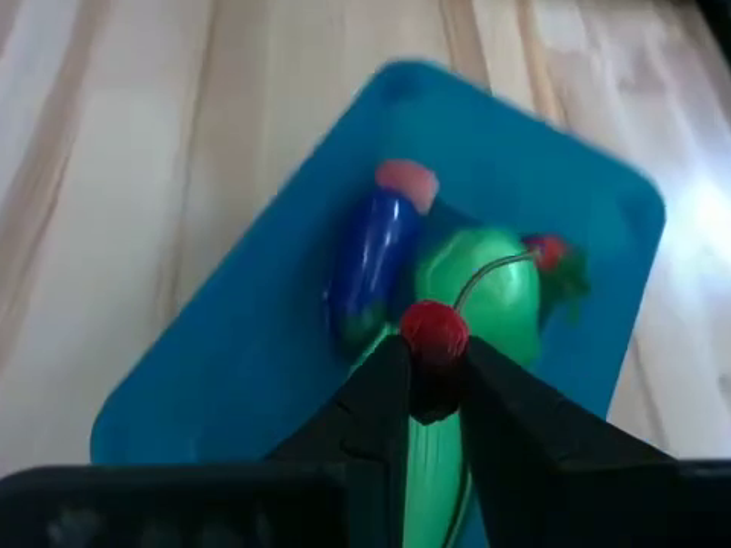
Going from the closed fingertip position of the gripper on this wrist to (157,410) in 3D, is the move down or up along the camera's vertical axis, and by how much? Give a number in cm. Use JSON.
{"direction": "down", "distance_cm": 2.3}

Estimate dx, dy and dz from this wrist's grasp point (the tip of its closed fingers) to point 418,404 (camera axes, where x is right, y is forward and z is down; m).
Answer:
(-0.007, -0.008, 0.009)

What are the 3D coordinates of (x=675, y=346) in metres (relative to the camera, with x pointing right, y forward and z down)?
(0.151, 0.232, 0.035)

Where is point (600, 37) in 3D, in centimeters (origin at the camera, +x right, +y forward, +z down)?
(16.1, 32.6, -16.2)

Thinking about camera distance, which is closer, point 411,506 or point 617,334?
point 411,506

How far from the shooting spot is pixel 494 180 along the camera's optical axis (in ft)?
0.750

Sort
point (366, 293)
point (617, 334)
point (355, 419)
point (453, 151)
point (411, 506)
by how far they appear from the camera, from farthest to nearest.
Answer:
point (453, 151), point (366, 293), point (617, 334), point (411, 506), point (355, 419)

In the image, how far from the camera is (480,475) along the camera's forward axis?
3.35 inches

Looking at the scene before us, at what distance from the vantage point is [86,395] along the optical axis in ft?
0.644

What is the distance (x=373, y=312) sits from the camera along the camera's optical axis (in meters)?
0.195

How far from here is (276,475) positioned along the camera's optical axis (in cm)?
3.5

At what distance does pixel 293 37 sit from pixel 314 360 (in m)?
0.194

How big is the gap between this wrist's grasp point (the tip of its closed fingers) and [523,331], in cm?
9.0

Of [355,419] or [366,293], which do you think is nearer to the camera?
[355,419]

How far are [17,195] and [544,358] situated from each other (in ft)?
0.788

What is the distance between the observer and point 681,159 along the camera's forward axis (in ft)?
0.938

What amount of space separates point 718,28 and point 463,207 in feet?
0.878

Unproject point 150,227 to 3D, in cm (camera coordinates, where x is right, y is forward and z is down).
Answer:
(-9.7, 22.9, -2.1)

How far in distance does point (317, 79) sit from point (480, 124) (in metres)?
0.112

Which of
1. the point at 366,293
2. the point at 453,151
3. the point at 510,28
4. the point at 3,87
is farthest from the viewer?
the point at 510,28

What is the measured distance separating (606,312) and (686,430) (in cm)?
8.2

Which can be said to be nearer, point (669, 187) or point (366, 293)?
point (366, 293)

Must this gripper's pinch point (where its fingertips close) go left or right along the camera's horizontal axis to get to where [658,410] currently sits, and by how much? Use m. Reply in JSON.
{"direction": "right", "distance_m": 0.116}

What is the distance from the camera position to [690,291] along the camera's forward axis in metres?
0.246

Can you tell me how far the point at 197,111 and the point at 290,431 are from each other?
0.169 metres

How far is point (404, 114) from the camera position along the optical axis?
0.712 feet

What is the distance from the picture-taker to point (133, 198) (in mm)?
235
